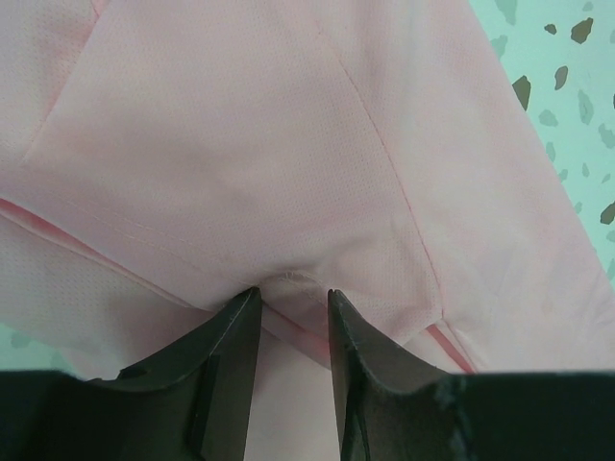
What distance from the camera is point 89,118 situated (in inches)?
5.02

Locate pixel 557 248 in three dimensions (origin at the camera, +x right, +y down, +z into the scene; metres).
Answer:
(0.141, 0.008, 0.214)

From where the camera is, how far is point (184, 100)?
0.135m

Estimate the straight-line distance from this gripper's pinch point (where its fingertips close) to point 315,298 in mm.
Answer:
17

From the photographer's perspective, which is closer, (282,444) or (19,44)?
(19,44)

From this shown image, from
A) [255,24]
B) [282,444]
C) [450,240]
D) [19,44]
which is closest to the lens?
[19,44]

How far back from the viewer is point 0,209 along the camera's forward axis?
12.1cm

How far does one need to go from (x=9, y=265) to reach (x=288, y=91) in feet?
0.381

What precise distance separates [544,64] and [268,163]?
160mm

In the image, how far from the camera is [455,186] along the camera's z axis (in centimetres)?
18.2

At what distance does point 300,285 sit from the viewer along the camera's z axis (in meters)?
0.160

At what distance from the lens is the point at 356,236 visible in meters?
0.165

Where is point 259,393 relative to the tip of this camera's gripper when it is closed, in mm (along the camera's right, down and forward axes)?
(-15, 43, 10)

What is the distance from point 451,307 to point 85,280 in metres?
0.161

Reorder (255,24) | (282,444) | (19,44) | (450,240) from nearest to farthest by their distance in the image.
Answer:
1. (19,44)
2. (255,24)
3. (282,444)
4. (450,240)

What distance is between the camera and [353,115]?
157 mm

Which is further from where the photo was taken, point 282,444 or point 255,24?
point 282,444

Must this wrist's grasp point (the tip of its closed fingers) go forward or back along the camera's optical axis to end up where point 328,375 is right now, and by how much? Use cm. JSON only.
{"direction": "forward", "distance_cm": 2.1}

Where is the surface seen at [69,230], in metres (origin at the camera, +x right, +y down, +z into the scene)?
(-0.085, -0.001, 0.130)

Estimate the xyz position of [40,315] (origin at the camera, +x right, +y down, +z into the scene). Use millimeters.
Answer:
(-94, 28, 128)

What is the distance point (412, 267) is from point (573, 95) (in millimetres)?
137

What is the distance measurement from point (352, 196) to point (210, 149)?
0.199ft

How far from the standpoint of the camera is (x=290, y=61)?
0.145 metres

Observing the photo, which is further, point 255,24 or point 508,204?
point 508,204

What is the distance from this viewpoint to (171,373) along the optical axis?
2.75 inches

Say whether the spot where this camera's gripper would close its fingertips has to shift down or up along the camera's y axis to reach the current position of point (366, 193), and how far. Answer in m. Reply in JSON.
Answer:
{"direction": "up", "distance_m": 0.042}

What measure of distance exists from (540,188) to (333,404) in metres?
0.159
